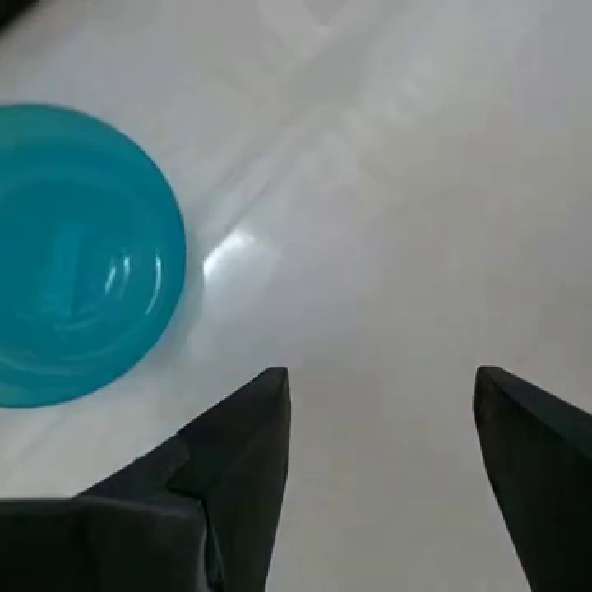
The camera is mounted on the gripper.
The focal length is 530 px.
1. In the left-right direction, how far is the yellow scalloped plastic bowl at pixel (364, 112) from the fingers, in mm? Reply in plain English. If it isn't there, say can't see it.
can't see it
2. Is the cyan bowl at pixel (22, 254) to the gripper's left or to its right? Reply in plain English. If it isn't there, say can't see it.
Left.
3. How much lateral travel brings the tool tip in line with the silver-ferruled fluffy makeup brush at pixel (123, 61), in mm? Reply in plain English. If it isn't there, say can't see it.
can't see it
